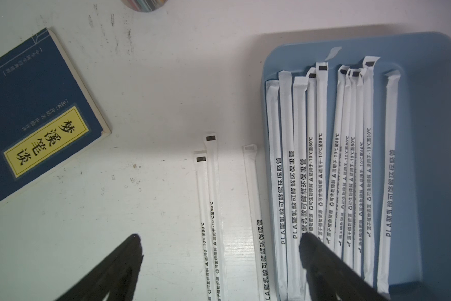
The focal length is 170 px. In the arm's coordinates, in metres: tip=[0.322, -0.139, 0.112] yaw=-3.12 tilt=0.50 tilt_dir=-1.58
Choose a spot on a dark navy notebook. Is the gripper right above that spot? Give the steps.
Dark navy notebook: at (35, 113)
Going straight down, the gripper lands at: (224, 194)
Offset right in the picture ≈ -0.206 m
Offset up in the picture ≈ 0.087 m
Picture right, in the arm's axes = (cos(yaw), sin(yaw)) = (cos(-3.12), sin(-3.12)) = (-1.000, -0.022)
Picture up, in the arm's axes = (-sin(yaw), cos(yaw)) = (0.022, -1.000)
Move = offset right · picture right + offset up · picture up = -0.206 · (-1.000, -0.022) + 0.087 · (0.022, -1.000) = (0.208, -0.082) m
Target = tip + move = (0.322, -0.139) + (0.208, -0.082) = (0.530, -0.221) m
Length of the move = √(0.208² + (-0.082)²) = 0.224 m
Lined up (within 0.02 m)? 0.224 ≥ 0.02, so no
